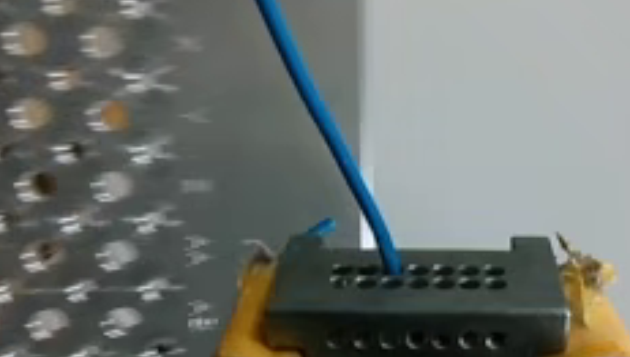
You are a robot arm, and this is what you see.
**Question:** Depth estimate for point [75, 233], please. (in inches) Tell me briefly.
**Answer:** Somewhere near 10.2 inches.

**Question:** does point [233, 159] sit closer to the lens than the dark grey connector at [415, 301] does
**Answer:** No.

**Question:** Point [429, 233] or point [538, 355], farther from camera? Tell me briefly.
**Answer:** Probably point [429, 233].

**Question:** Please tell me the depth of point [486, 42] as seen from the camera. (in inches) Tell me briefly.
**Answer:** 10.7 inches from the camera.

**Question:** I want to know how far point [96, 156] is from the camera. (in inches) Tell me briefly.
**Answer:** Depth: 10.1 inches.

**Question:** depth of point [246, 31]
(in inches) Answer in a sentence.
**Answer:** Its depth is about 10.0 inches.

